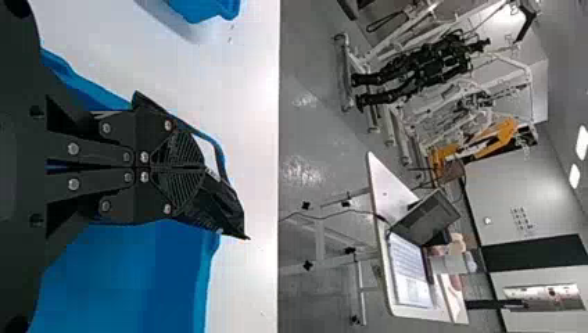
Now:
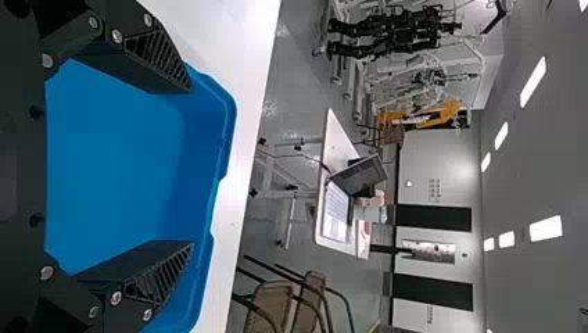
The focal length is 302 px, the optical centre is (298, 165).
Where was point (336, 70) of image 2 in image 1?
[371, 120]
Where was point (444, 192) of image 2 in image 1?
[535, 221]
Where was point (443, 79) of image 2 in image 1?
[488, 100]
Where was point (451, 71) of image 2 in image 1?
[494, 90]
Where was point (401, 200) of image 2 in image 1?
[485, 241]
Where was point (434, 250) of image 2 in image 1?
[550, 295]
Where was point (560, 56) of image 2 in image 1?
out of view
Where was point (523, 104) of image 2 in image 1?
out of view
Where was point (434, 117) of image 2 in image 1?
[492, 141]
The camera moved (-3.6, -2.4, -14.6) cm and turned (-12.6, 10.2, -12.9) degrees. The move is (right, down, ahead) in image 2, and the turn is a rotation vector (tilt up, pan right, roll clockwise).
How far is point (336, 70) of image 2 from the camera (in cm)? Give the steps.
In image 1: (371, 120)
Lens distortion: small
With the camera's turn undone = (371, 120) rotated by (12.6, -10.2, 12.9) degrees = (334, 64)
Disparity in y = 64 - 70 = -6 px, too small to triangulate
Depth: about 366.9 cm
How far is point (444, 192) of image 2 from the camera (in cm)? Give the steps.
In image 1: (535, 221)
Lens distortion: small
With the camera's turn undone = (535, 221) rotated by (12.6, -10.2, 12.9) degrees = (444, 191)
Disparity in y = 191 - 192 = -1 px, too small to triangulate
Depth: about 770.9 cm
